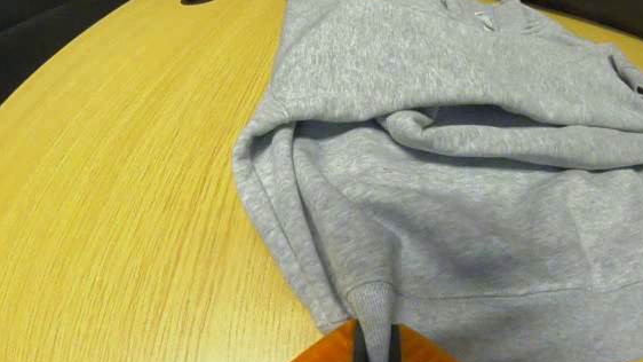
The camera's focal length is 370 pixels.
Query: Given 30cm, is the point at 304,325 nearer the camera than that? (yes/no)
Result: Yes.
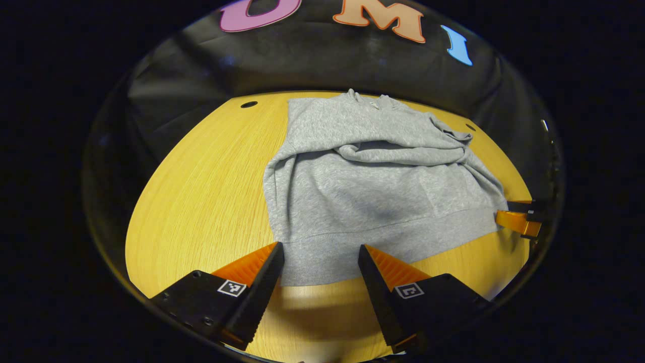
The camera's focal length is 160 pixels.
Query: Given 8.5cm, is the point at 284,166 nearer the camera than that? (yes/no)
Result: No.
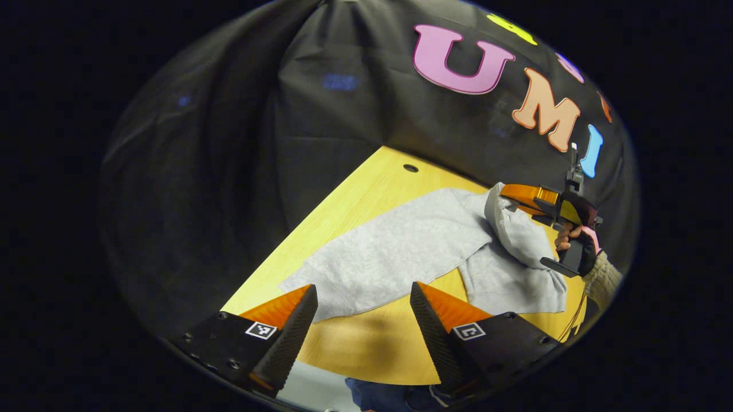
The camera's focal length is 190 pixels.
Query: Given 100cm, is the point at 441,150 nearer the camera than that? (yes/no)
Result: Yes.
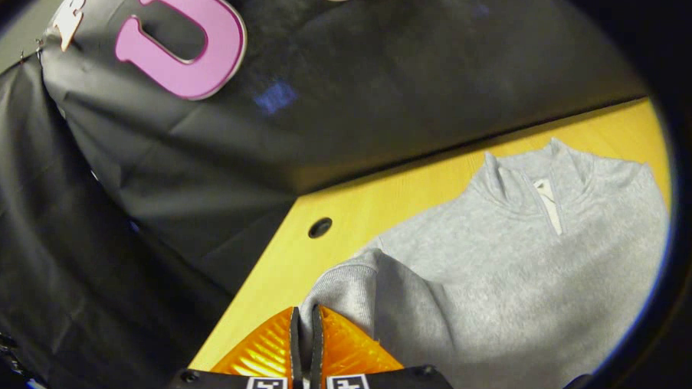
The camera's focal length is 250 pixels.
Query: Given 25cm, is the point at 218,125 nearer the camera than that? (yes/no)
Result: No.
